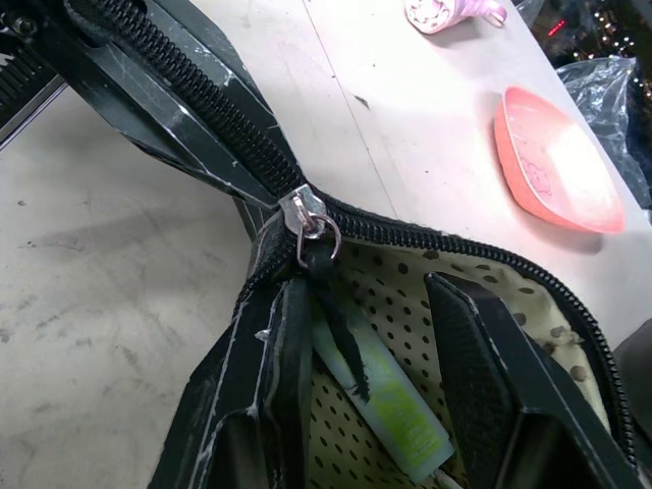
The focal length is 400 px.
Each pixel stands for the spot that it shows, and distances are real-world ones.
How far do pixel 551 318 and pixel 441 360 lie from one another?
1.25 inches

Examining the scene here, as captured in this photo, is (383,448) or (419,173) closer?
(383,448)

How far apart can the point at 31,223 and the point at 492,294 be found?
0.559 ft

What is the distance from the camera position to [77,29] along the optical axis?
0.268ft

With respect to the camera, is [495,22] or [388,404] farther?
[495,22]

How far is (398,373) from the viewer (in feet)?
0.398

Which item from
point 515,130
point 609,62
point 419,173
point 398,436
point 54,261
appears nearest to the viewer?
point 398,436

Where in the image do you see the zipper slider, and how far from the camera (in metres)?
(309, 216), 0.084 metres

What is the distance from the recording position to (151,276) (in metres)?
0.172

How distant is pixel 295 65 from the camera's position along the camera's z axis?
10.82 inches

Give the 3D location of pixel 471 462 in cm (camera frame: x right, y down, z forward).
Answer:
(2.7, 3.9, 7.3)

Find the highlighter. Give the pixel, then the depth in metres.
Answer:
(393,403), 0.120 metres

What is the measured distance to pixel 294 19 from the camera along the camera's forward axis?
0.970 ft

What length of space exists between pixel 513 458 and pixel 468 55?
1.434 ft

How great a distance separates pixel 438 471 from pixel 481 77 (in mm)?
393

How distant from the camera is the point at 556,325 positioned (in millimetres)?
99

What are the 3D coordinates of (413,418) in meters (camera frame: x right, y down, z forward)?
(0.027, 0.051, 0.120)

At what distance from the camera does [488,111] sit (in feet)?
1.256

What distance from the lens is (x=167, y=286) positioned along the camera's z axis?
0.173 m
